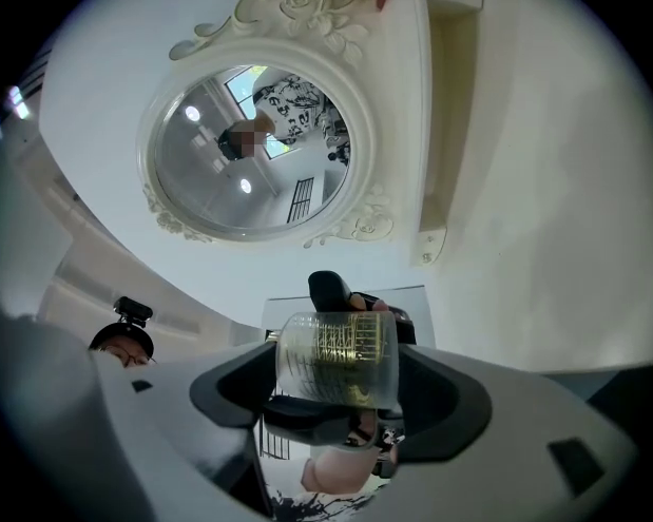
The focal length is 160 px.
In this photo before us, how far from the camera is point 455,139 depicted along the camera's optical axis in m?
0.191

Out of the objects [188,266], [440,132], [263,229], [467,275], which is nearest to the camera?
[440,132]

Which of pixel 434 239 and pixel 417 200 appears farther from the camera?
pixel 434 239

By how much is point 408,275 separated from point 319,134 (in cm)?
80.1

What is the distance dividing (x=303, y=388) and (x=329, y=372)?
24 mm

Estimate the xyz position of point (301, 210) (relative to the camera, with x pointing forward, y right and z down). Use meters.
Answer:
(0.482, -0.079, -0.157)

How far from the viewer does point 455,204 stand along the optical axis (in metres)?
0.259

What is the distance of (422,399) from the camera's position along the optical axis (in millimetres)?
60

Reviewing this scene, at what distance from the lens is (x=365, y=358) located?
84 millimetres

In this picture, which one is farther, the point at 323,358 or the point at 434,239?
the point at 434,239

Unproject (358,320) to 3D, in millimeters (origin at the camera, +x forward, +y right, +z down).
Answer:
(94, 19, 37)

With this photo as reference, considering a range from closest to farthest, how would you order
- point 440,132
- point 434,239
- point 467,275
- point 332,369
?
point 332,369 → point 440,132 → point 467,275 → point 434,239

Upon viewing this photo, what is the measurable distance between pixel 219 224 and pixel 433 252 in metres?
0.712

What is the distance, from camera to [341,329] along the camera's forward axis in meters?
0.093

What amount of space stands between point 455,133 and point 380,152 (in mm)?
148

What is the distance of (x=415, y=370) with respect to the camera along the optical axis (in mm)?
69

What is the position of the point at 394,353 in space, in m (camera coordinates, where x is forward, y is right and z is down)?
(0.084, 0.040, 0.056)

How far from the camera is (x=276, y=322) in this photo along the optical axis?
1.260 meters

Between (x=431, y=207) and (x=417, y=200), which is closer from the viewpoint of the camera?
(x=417, y=200)

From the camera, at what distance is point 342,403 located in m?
0.083

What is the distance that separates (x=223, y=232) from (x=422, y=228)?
648 millimetres

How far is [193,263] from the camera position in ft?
2.529

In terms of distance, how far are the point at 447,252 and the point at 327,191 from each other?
357 mm
